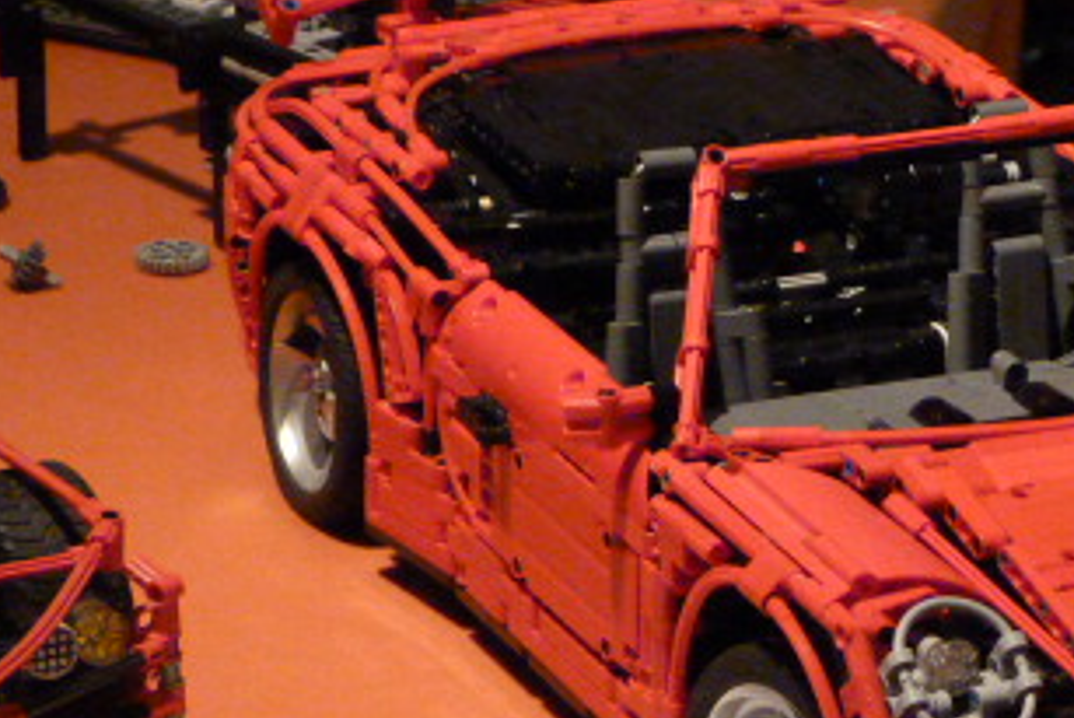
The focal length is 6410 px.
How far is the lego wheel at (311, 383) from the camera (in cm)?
191.3
